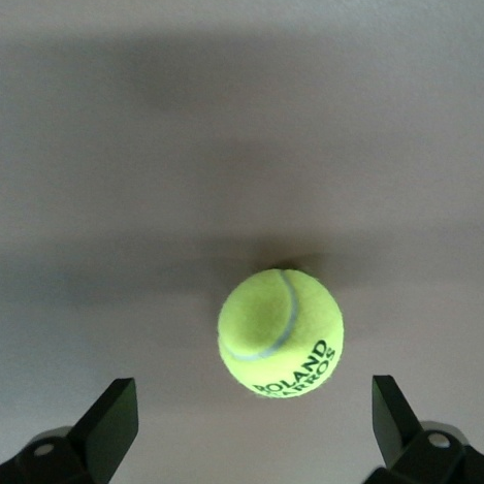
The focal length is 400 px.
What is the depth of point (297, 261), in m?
0.230
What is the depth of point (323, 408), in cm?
28.7
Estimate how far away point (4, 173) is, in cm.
20.6
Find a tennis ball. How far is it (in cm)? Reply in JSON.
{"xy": [280, 319], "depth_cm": 18.9}
